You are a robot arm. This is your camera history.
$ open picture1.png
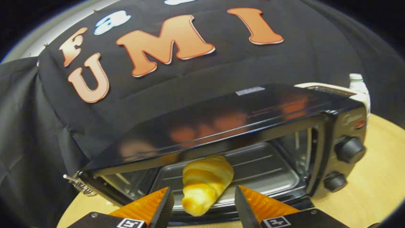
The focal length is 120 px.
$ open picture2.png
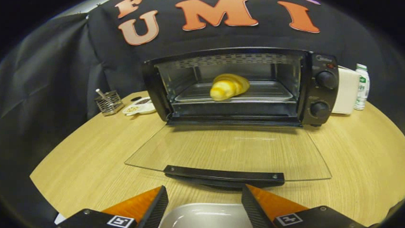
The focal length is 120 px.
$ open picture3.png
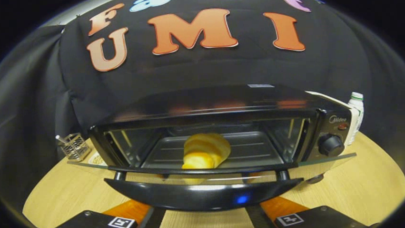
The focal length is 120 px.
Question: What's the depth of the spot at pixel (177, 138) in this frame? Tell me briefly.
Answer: Around 12.8 inches.

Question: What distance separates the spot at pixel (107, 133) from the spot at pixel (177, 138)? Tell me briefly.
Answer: About 7.6 inches.

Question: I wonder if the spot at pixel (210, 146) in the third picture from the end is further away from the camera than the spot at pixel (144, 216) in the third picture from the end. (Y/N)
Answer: Y

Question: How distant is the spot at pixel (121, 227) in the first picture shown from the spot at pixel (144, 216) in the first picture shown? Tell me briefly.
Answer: 1.1 inches or so.

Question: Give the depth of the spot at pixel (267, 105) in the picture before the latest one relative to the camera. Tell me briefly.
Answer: Depth: 10.4 inches.

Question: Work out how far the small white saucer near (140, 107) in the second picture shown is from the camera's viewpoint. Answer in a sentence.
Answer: The small white saucer near (140, 107) in the second picture shown sits about 18.0 inches away.

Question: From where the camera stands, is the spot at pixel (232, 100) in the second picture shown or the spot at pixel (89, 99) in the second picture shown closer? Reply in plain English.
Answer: Closer: the spot at pixel (232, 100) in the second picture shown

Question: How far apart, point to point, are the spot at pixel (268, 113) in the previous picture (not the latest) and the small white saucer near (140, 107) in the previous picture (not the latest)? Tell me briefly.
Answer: approx 18.3 inches

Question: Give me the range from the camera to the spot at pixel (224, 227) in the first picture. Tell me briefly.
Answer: Depth: 5.7 inches.

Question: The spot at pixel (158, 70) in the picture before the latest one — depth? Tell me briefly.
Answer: About 10.3 inches.

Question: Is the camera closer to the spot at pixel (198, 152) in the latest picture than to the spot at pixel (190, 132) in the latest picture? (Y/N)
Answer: Y

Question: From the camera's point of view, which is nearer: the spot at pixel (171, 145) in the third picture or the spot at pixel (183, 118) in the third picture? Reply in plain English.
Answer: Going with the spot at pixel (183, 118) in the third picture.

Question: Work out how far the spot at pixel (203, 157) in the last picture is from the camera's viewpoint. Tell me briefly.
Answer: Maybe 7.4 inches.

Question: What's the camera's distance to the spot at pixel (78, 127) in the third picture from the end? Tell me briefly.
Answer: Somewhere near 23.1 inches.

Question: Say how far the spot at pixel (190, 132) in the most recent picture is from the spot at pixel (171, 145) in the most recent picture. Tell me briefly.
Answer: approx 2.6 inches

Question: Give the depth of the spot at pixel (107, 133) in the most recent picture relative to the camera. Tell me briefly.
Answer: Roughly 6.2 inches from the viewpoint.

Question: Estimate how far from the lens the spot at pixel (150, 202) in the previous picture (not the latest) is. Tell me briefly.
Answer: About 3.1 inches from the camera.

